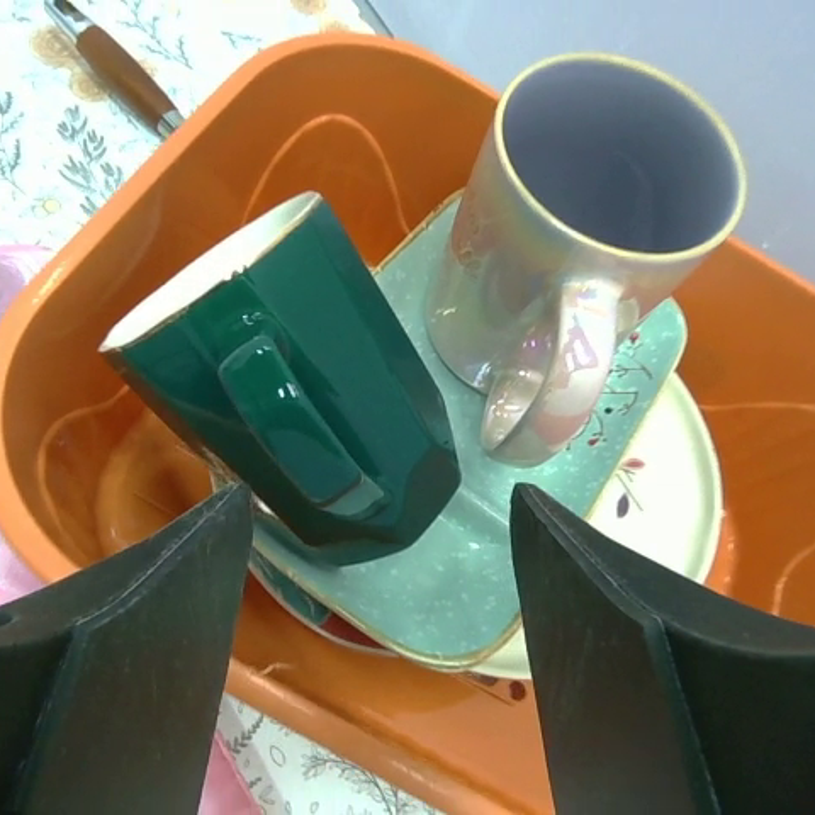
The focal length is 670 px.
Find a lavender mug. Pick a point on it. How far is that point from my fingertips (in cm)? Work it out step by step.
Where the fingertips would meet: pixel (379, 501), depth ~ 14.9 cm
Lavender mug: pixel (607, 185), depth ~ 24.2 cm
Forward = object depth - fingertip depth = 24.2 - 14.9 = 9.3 cm
Right of the fingertips ~ 8.2 cm
Down from the fingertips ~ -10.3 cm
Total distance = sqrt(forward**2 + right**2 + down**2) = sqrt(9.3**2 + 8.2**2 + (-10.3)**2) = 16.1 cm
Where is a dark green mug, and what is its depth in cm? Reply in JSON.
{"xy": [274, 355], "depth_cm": 15.9}
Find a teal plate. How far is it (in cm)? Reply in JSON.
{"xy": [437, 601], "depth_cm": 24.8}
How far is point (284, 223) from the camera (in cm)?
18.5
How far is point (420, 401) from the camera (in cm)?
21.5
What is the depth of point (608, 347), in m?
0.20
